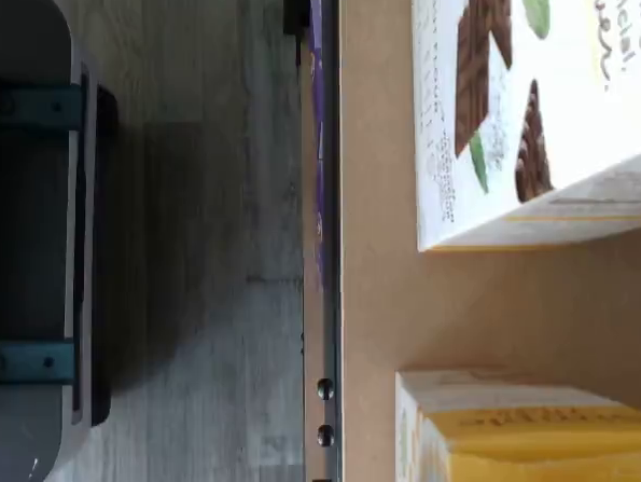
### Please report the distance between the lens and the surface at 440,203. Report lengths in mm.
Approx. 209mm.

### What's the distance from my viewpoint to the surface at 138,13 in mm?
Approx. 1030mm.

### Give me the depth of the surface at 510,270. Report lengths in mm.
Approx. 249mm.

